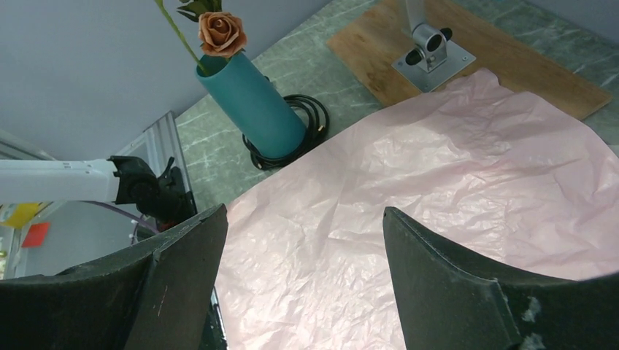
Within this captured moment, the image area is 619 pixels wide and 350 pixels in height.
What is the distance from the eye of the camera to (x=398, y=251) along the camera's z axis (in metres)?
0.120

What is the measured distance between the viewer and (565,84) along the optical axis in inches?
17.39

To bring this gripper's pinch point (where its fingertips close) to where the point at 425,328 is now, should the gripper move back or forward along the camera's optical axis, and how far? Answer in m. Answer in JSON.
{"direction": "back", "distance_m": 0.057}

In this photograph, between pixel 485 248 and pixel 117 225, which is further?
pixel 117 225

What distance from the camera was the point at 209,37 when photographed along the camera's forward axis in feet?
1.065

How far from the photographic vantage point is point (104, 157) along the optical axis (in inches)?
33.37

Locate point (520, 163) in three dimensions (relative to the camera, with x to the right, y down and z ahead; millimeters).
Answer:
(252, -12, 387)

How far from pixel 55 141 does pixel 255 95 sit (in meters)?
0.615

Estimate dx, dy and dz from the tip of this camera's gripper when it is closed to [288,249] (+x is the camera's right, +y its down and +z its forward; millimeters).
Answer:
(-36, 101, 352)

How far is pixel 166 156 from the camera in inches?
29.51

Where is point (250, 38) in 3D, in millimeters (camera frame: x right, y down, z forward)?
(-157, -328, 765)

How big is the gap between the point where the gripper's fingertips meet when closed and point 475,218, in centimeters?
32.8

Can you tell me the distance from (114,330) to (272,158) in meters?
0.524

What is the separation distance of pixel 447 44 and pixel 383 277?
1.329ft

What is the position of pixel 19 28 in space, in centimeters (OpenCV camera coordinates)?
(-55.0, -27.0, 58.4)

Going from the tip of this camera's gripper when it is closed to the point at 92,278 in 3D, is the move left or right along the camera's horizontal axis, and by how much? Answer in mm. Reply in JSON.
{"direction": "left", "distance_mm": 40}

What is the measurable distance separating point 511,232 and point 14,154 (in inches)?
38.83

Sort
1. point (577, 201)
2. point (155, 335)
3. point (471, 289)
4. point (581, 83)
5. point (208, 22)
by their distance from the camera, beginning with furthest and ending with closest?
point (581, 83) > point (577, 201) > point (208, 22) > point (155, 335) > point (471, 289)

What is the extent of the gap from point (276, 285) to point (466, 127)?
35.9cm

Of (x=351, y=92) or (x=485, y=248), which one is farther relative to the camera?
(x=351, y=92)

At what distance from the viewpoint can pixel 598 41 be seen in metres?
0.457

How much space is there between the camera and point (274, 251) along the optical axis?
19.89 inches

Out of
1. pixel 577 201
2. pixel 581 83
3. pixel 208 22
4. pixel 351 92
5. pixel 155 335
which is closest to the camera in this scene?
pixel 155 335

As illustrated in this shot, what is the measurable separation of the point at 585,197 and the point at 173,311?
437mm

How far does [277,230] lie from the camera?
518 millimetres

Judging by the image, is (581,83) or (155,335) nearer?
(155,335)

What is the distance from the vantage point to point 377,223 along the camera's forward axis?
1.530 ft
